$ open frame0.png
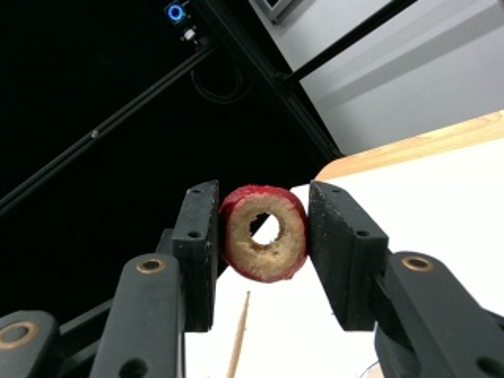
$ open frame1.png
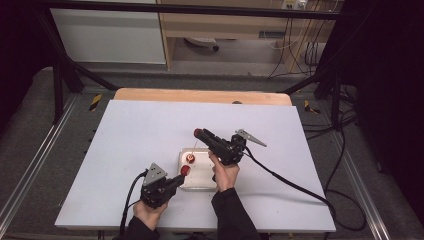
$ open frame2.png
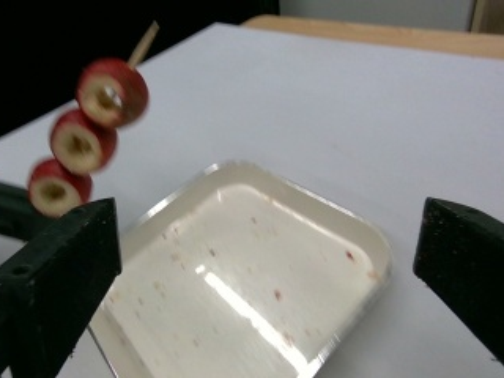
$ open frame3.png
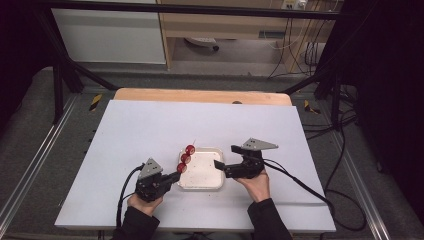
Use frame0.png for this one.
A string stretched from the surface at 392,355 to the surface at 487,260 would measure 8.7 inches.
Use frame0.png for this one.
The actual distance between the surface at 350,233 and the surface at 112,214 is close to 49.7 inches.
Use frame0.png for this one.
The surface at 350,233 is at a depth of 2.9 inches.
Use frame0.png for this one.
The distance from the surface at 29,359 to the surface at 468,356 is 2.4 inches.
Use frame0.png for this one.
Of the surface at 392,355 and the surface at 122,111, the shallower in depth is the surface at 392,355.
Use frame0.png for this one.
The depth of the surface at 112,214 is 48.0 inches.
